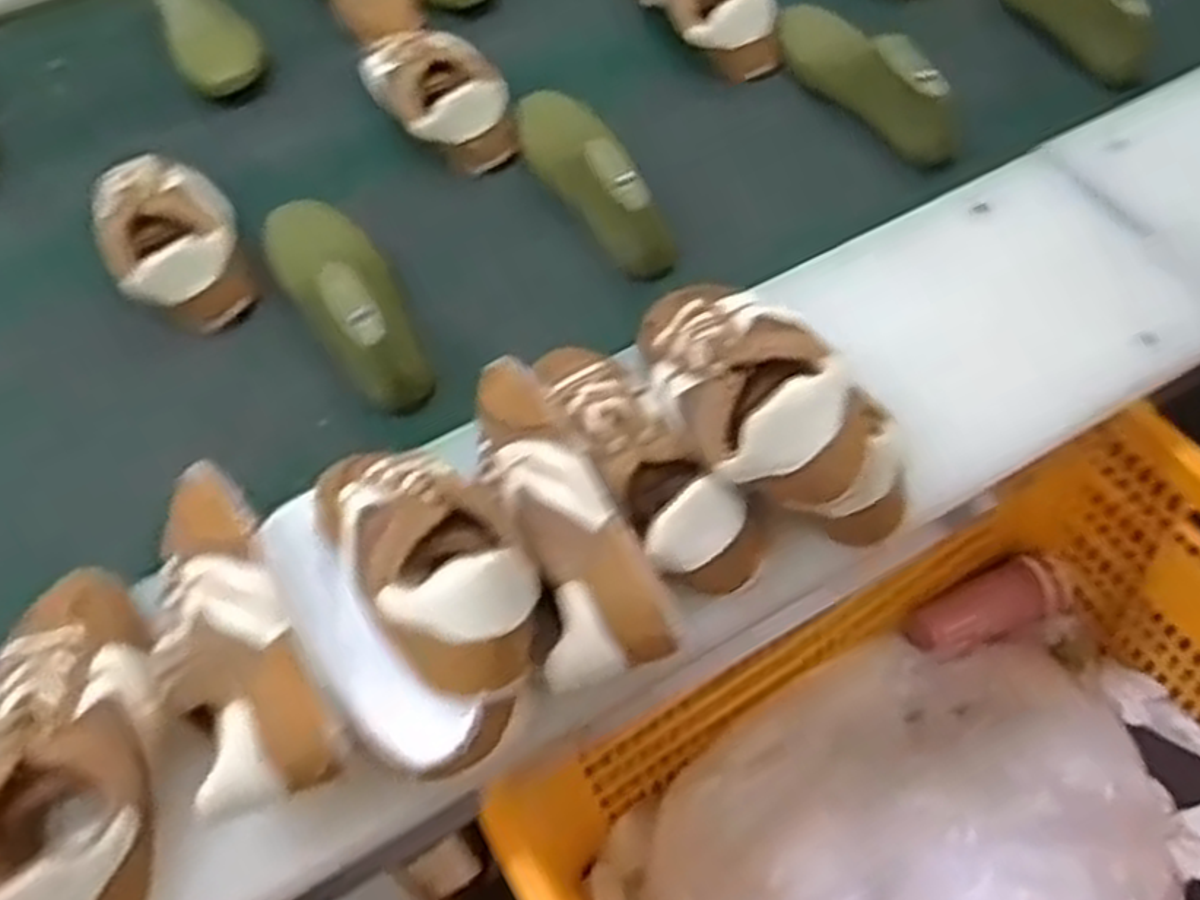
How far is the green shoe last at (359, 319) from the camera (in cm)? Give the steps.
Endpoints: (283, 203), (426, 402)
Actual size ≈ 20.3 cm
Apparent size = √((426 - 283)² + (402 - 203)²) = 245 px
Focal length ≈ 1090 px
Distance = focal length × actual size / apparent size = 1090 × 20.3 / 245 = 90.3 cm
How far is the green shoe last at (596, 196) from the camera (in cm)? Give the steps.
Endpoints: (523, 97), (673, 268)
Actual size ≈ 20.5 cm
Apparent size = √((673 - 523)² + (268 - 97)²) = 227 px
Distance = focal length × actual size / apparent size = 1090 × 20.5 / 227 = 98.4 cm
